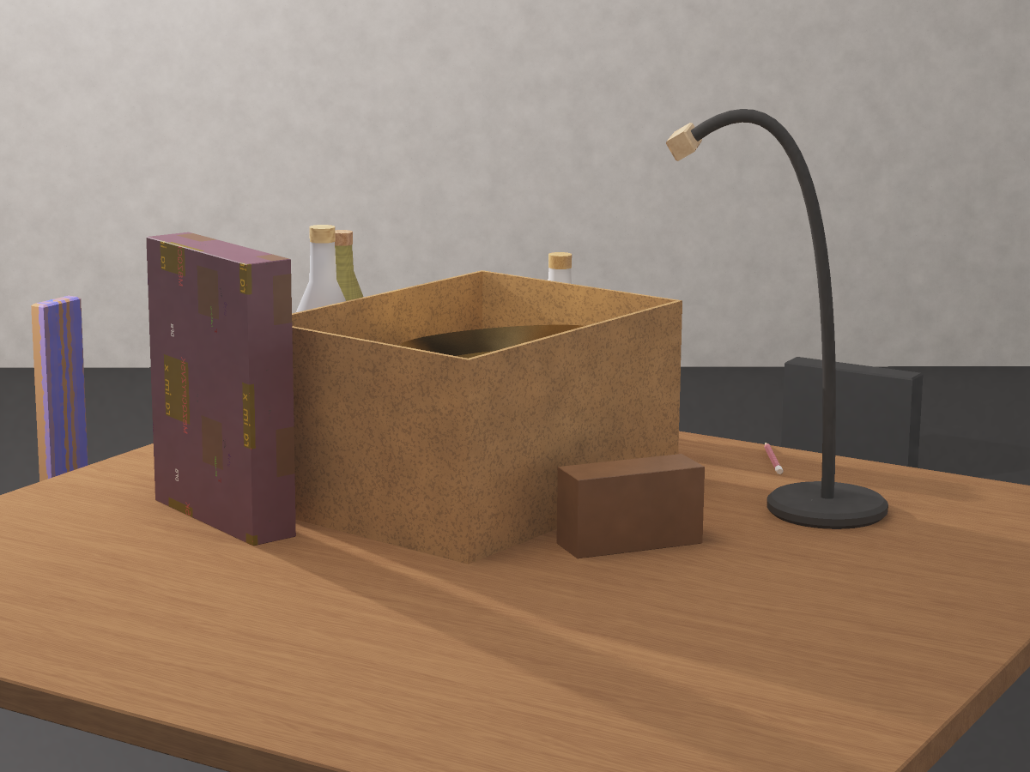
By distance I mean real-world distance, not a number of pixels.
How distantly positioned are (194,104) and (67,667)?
12.791 ft

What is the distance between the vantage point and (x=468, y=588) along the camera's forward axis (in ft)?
6.88

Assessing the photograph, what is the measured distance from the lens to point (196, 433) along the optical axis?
2284mm

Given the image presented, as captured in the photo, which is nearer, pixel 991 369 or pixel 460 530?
pixel 460 530

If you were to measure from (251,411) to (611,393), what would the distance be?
41.5 centimetres

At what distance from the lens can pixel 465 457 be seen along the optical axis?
2.15 meters

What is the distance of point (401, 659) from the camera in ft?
6.25

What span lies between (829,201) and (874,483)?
11.016 ft

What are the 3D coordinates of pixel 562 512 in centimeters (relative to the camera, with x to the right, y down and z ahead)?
(5.1, 13.6, 221.6)

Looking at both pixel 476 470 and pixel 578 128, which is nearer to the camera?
pixel 476 470

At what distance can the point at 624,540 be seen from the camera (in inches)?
86.88

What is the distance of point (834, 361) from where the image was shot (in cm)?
231.4

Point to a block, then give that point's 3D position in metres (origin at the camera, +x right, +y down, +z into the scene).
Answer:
(630, 505), at (0.123, 0.127, 2.200)

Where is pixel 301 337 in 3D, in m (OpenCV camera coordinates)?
(-0.233, -0.053, 2.258)

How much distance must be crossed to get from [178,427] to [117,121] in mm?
3461

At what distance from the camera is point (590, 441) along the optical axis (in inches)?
91.29

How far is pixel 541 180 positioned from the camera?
5698mm

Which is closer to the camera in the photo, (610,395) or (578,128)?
(610,395)
